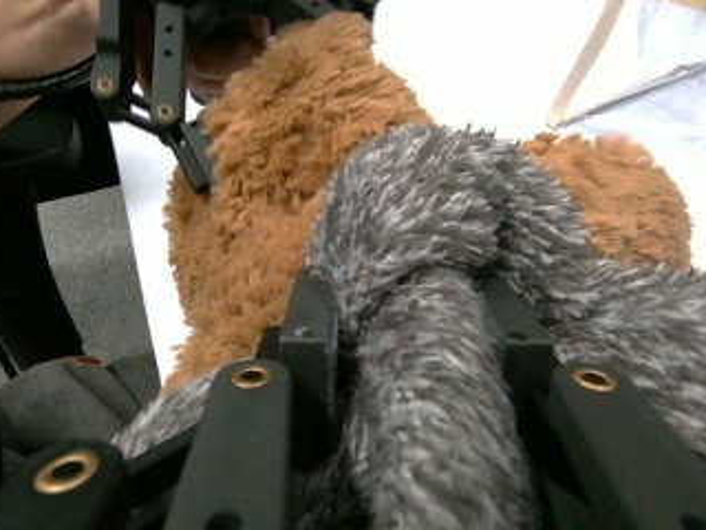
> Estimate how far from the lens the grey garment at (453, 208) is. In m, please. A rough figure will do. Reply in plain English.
The distance between the lens and the grey garment at (453, 208) is 0.09 metres.
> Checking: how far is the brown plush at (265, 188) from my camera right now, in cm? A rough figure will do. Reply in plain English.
The brown plush at (265, 188) has a depth from the camera of 16 centimetres.
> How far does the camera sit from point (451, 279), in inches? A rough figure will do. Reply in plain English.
In camera coordinates, point (451, 279) has a depth of 3 inches.
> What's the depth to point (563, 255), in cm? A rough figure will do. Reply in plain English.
The distance from the camera to point (563, 255) is 10 centimetres.
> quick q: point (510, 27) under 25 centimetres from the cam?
No
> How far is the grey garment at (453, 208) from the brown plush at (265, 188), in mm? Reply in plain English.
The real-world distance between the grey garment at (453, 208) and the brown plush at (265, 188) is approximately 91 millimetres.
